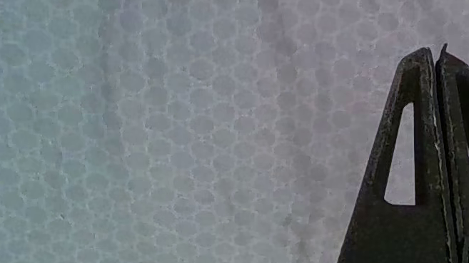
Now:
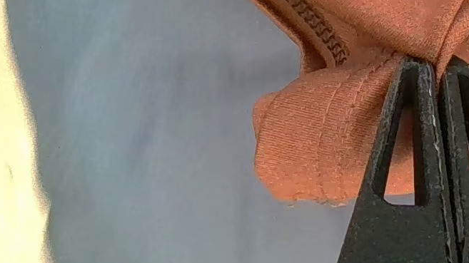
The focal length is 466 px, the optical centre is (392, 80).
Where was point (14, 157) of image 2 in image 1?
out of view
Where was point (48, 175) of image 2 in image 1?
out of view
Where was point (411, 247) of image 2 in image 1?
on the gripper
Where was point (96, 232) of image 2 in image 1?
out of view
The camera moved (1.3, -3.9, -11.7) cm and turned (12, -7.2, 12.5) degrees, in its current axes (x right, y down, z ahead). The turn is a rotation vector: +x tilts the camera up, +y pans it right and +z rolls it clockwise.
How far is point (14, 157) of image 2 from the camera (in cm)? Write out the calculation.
In image 1: out of view, so can't triangulate
Estimated depth ≈ 25.6 cm
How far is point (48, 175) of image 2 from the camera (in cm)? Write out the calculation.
In image 1: out of view, so can't triangulate
Estimated depth ≈ 25.6 cm
